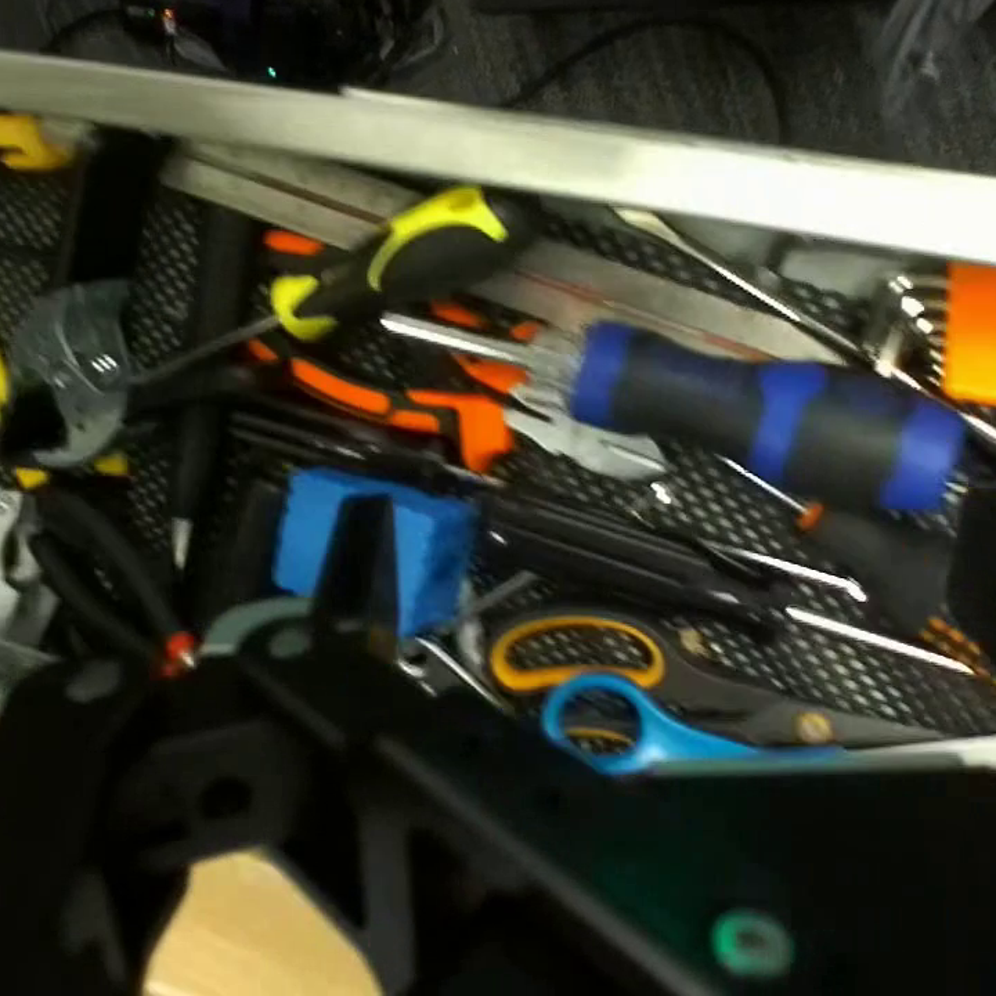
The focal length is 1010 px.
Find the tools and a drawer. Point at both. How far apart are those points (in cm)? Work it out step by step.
Tools: at (789, 421), depth ≈ 30.8 cm
Drawer: at (747, 187), depth ≈ 30.5 cm
Gap across the image ≈ 7.1 cm
Depth gap = 30.8 − 30.5 = 0.3 cm
Total distance = √(gap across the image² + depth gap²) = √(7.1² + 0.3²) = 7.1 cm
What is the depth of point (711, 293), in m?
0.337
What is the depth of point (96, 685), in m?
0.105
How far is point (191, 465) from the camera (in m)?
0.398
